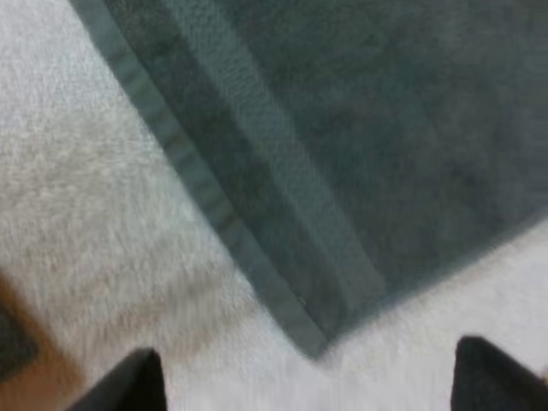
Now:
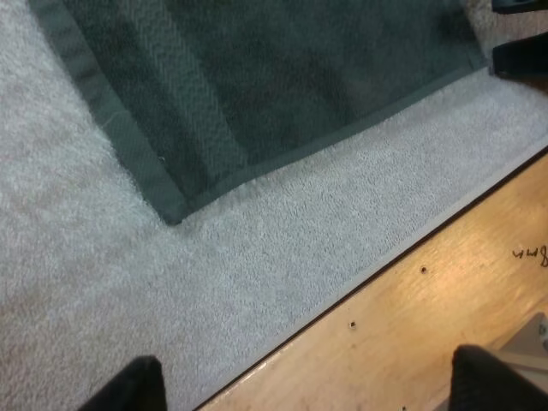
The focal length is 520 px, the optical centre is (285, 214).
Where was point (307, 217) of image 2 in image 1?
[452, 338]
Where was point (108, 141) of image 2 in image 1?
[248, 284]
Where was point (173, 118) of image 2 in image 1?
[309, 254]
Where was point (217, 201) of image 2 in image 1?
[356, 332]
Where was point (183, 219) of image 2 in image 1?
[324, 353]
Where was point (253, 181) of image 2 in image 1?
[393, 307]
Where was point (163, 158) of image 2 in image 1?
[301, 296]
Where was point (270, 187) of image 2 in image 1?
[410, 309]
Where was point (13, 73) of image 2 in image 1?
[157, 230]
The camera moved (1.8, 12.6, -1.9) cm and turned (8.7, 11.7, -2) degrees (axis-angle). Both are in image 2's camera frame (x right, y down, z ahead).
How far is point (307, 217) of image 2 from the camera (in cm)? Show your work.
In image 1: (452, 338)
Lens distortion: small
Corrected for the turn = (452, 338) rotated by (-8.7, -11.7, 2) degrees = (340, 422)
Parallax in y = 422 - 217 = 205 px
Pixels from centre = 422 - 214 = 208 px
Depth = (focal length · move down - pixels from centre · move ahead) / parallax = (520 · 12.6 - 208 · (-1.9)) / 205 = (6552 - (-395.2)) / 205 = 6947.2 / 205 = 33.9 cm
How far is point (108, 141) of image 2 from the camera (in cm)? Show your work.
In image 1: (248, 284)
Lens distortion: small
Corrected for the turn = (248, 284) rotated by (-8.7, -11.7, 2) degrees = (131, 368)
Parallax in y = 368 - 141 = 227 px
Pixels from centre = 368 - 214 = 154 px
Depth = (focal length · move down - pixels from centre · move ahead) / parallax = (520 · 12.6 - 154 · (-1.9)) / 227 = (6552 - (-292.6)) / 227 = 6844.6 / 227 = 30.2 cm
